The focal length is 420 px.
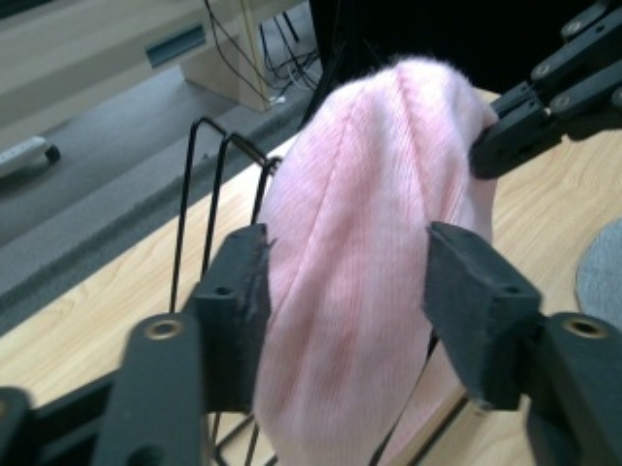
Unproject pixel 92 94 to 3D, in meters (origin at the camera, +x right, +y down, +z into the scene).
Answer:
(-0.630, -0.400, 1.192)

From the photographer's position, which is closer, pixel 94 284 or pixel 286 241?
pixel 286 241

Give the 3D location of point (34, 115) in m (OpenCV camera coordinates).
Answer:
(-0.745, -0.316, 1.108)

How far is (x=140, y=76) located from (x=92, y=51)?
15.6 centimetres

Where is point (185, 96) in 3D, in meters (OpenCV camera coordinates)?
(-0.553, -0.603, 1.837)

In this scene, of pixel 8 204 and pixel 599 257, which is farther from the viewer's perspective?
pixel 8 204

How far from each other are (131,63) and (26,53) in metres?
0.27

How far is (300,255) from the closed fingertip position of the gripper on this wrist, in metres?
0.04

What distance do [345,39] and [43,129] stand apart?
0.93 m

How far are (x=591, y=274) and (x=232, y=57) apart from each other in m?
1.44

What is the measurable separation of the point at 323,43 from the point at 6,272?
1245 millimetres

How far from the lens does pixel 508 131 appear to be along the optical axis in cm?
17.5

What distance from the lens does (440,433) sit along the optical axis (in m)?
0.26

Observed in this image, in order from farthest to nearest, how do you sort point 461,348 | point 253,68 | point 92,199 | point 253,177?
point 253,68
point 92,199
point 253,177
point 461,348

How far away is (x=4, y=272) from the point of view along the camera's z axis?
4.016 feet

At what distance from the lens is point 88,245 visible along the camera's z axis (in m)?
1.26

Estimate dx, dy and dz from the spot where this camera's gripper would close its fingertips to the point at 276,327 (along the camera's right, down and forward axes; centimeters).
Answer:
(-2.0, 2.6, 3.0)

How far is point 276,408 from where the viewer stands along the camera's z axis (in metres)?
0.15

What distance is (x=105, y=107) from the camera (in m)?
1.84

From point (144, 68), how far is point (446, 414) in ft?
4.32

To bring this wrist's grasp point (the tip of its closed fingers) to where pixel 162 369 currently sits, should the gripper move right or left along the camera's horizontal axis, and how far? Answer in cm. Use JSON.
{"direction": "left", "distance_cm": 3.0}

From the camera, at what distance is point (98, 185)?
1458 millimetres

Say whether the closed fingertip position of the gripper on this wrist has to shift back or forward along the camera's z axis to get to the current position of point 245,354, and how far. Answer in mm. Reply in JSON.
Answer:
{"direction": "back", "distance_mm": 36}

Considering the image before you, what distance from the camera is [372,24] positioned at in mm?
1482

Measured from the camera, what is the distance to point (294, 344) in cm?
14.3

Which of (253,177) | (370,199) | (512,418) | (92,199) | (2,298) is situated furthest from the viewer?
(92,199)
